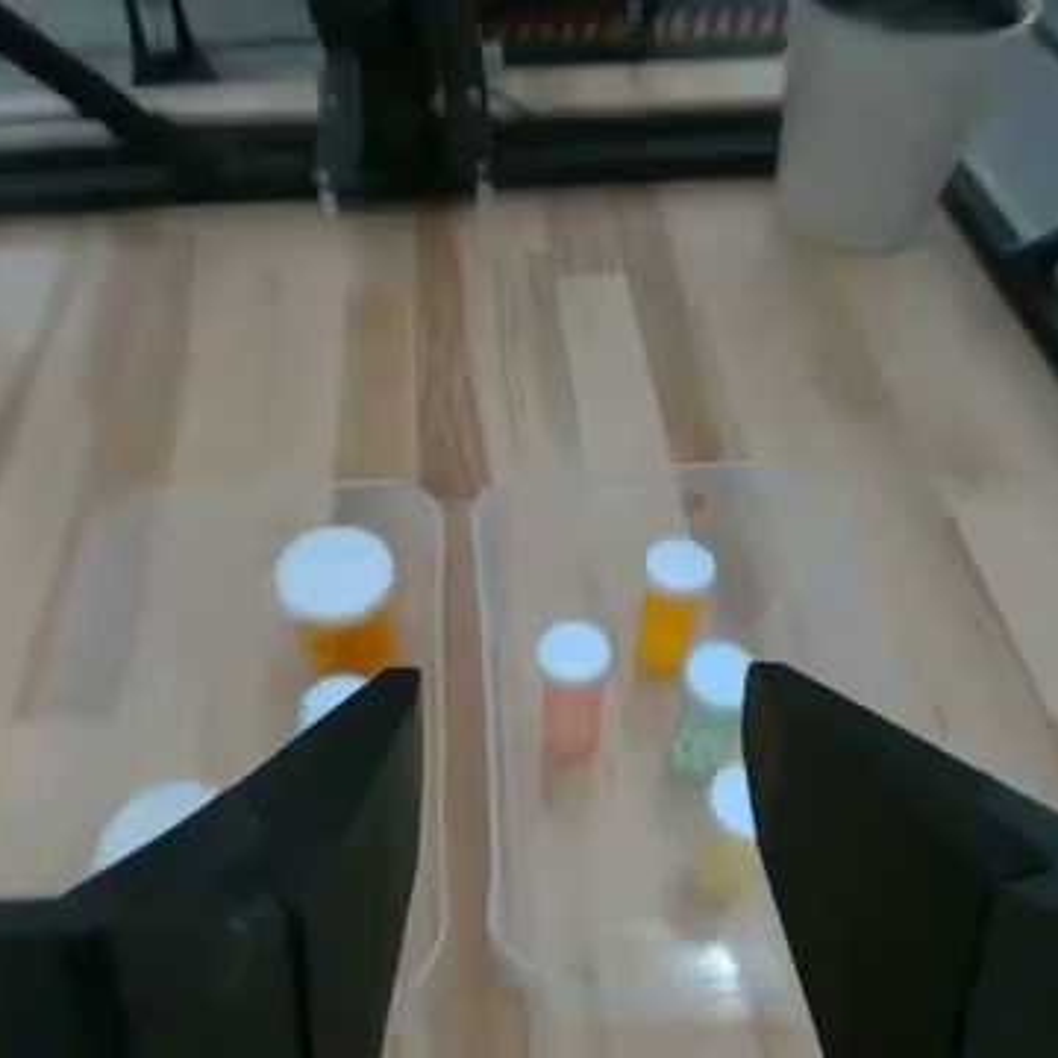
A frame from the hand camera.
Question: Which would survive longer if the image were gradually cropped from the right: the bottle at x=677, y=556 or the white cap at x=336, y=559?
A: the white cap B: the bottle
Answer: A: the white cap

Question: Sweeping your eyes right to left across the picture, which one do you see second, the bottle at x=677, y=556 or the white cap at x=336, y=559?
A: the bottle B: the white cap
Answer: B: the white cap

